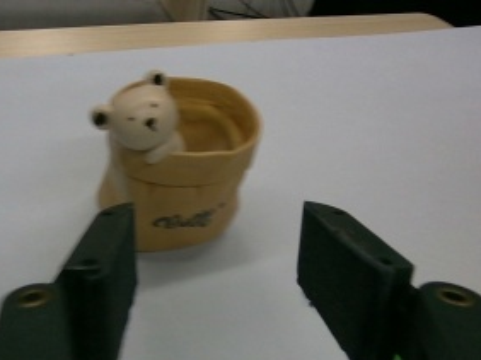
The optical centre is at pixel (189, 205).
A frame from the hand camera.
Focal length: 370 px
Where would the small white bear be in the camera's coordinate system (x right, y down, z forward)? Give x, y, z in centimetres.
(-1.9, -3.3, 14.3)
